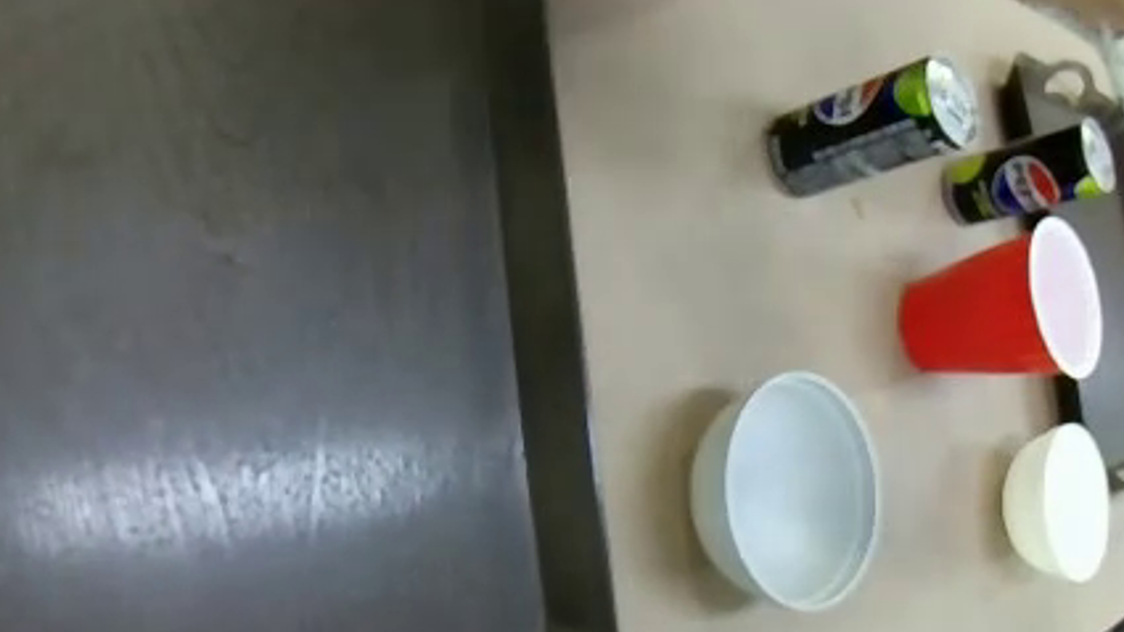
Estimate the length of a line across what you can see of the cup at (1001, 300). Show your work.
Real size ≈ 7.6 cm
Endpoints: (1001, 244), (1001, 371)
Size in the image = 371 - 244 = 127 px
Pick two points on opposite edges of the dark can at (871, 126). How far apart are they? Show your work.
Real size ≈ 4.6 cm
Endpoints: (858, 86), (886, 168)
Size in the image = sqrt((886 - 858)^2 + (168 - 86)^2) = 87 px
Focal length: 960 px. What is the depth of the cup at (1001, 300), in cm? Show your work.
Distance from the camera = focal length * real size / size in the image = 960 * 7.6 / 127 = 57.4 cm
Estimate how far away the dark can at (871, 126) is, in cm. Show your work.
Distance from the camera = focal length * real size / size in the image = 960 * 4.6 / 87 = 50.8 cm
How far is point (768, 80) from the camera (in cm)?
54.8
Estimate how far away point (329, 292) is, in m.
0.343
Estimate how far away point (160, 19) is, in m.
0.305
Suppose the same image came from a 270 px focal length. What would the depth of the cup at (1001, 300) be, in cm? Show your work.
Distance from the camera = focal length * real size / size in the image = 270 * 7.6 / 127 = 16.2 cm
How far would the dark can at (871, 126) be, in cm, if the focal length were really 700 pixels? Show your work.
Distance from the camera = focal length * real size / size in the image = 700 * 4.6 / 87 = 37.0 cm
